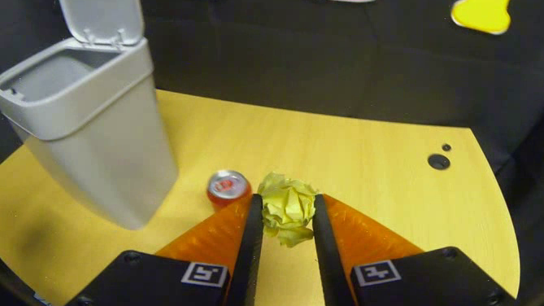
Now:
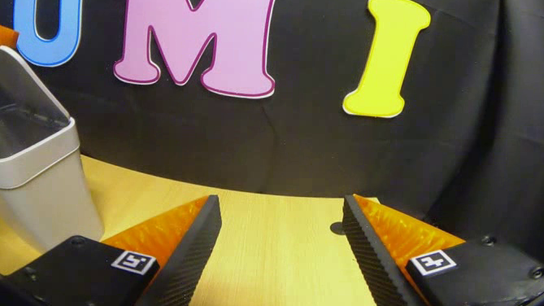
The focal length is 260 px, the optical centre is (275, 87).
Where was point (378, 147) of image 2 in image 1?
[479, 72]
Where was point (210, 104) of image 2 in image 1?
[305, 11]
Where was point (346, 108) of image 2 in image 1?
[455, 18]
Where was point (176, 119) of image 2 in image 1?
[265, 32]
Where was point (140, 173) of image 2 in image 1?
[219, 101]
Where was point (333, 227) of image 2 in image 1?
[431, 160]
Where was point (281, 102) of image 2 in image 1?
[387, 8]
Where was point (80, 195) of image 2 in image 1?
[151, 132]
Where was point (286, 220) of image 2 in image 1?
[382, 150]
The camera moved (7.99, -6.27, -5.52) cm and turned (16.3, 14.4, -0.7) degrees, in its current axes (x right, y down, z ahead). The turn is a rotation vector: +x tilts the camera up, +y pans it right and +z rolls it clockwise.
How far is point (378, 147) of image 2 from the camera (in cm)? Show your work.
Same point in image 1: (479, 72)
Lens distortion: too large to triangulate
Depth ≈ 63.0 cm
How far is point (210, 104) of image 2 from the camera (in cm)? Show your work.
Same point in image 1: (305, 11)
Lens distortion: too large to triangulate
Depth ≈ 56.1 cm
